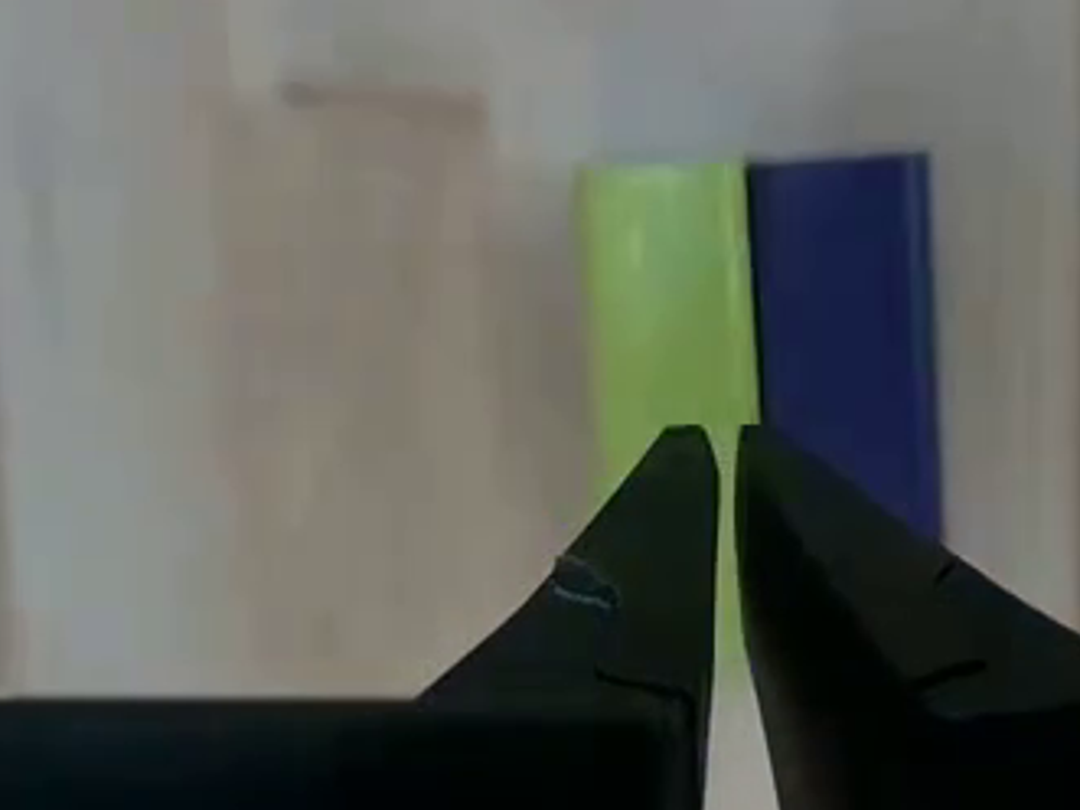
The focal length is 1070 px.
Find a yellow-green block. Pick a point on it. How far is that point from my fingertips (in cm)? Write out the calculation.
Where the fingertips would meet: at (742, 482), depth ≈ 10.9 cm
Yellow-green block: at (663, 210), depth ≈ 14.7 cm
Forward = object depth − fingertip depth = 14.7 − 10.9 = 3.8 cm
Right of the fingertips ≈ -0.7 cm
Down from the fingertips ≈ -3.1 cm
Total distance = √(forward² + right² + down²) = √(3.8² + (-0.7)² + (-3.1)²) = 5.0 cm
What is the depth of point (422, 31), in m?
0.16
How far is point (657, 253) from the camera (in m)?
0.15
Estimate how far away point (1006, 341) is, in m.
0.16
